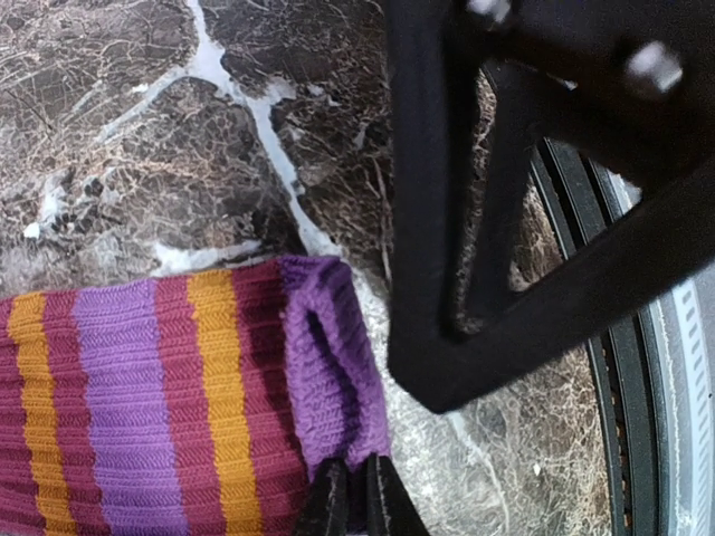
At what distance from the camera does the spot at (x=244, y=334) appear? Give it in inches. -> roughly 3.7 inches
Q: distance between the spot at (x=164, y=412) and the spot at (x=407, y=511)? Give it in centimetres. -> roughly 6.1 centimetres
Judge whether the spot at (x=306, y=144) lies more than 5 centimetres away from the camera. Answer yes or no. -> yes
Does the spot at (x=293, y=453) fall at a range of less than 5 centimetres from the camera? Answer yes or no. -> no
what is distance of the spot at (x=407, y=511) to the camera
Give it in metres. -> roughly 0.064 metres
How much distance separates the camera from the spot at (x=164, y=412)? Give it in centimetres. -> roughly 8.3 centimetres
